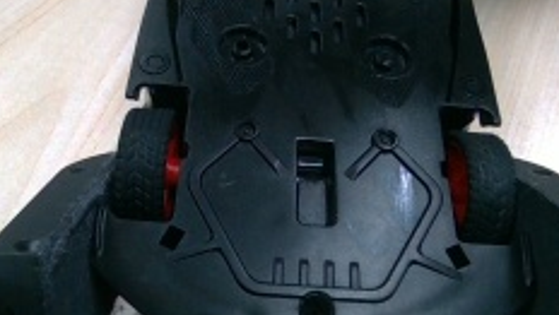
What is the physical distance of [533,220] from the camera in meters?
0.077

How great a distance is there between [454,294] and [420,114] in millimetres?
28

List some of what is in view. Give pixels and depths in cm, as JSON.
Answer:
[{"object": "black toy car", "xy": [312, 104], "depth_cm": 8.4}]

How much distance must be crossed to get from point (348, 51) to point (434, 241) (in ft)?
0.113

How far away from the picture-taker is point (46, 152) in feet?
0.426

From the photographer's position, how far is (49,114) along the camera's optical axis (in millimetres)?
136

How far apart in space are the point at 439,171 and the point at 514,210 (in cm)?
1.3

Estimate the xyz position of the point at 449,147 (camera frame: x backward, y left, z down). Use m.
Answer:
(-0.086, -0.028, -0.002)

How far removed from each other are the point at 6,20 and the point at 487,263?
15.1cm

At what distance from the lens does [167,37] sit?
8.8cm

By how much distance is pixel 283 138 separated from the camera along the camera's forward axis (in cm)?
8.1

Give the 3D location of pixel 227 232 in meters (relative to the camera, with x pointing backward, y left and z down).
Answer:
(-0.074, 0.007, 0.011)

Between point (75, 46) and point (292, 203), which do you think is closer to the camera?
point (292, 203)

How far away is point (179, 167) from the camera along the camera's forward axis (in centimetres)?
8.0

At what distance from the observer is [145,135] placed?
79mm

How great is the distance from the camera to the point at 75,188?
77 millimetres

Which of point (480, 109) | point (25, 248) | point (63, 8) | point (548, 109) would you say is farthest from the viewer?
point (63, 8)

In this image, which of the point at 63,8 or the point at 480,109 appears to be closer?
the point at 480,109
